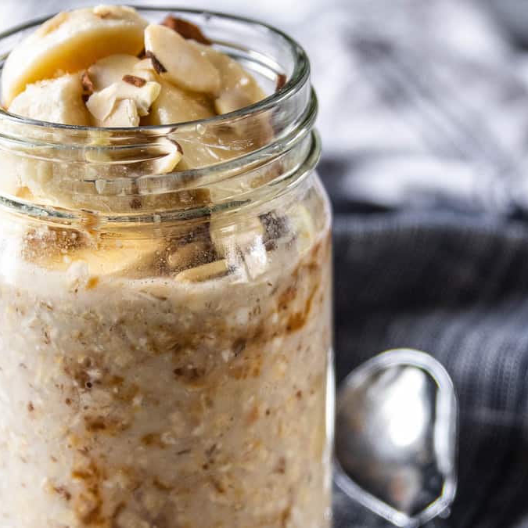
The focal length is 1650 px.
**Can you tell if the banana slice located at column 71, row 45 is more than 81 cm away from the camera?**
Nope.

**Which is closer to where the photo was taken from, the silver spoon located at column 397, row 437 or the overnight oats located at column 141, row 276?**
overnight oats

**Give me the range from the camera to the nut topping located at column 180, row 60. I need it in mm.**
356

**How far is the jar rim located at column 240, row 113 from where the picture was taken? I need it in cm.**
34.5

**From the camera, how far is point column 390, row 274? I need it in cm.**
53.9

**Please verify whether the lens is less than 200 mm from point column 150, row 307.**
Nope.

